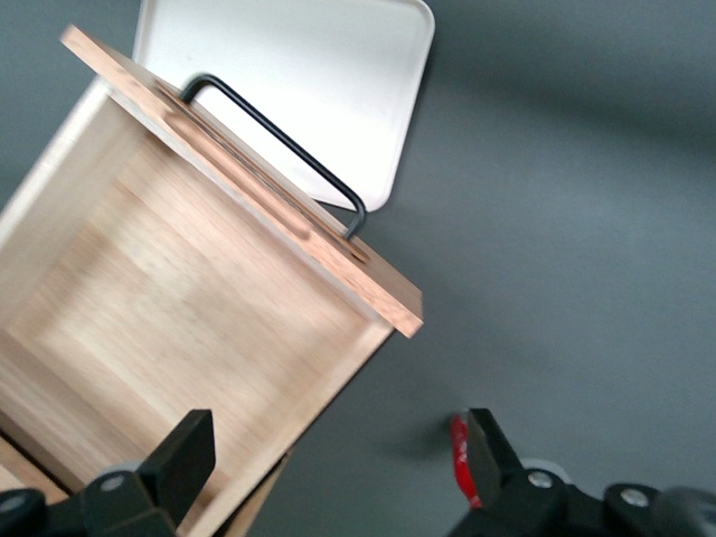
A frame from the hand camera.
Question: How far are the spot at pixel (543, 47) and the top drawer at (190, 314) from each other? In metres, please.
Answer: 0.507 m

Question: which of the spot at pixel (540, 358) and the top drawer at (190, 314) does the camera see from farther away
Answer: the spot at pixel (540, 358)

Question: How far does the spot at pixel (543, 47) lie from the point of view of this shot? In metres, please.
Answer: 0.522 m

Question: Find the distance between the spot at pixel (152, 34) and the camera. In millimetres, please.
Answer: 580 mm

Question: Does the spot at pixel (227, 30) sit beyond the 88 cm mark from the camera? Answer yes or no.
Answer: no

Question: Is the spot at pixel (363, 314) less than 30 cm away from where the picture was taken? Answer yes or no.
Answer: no

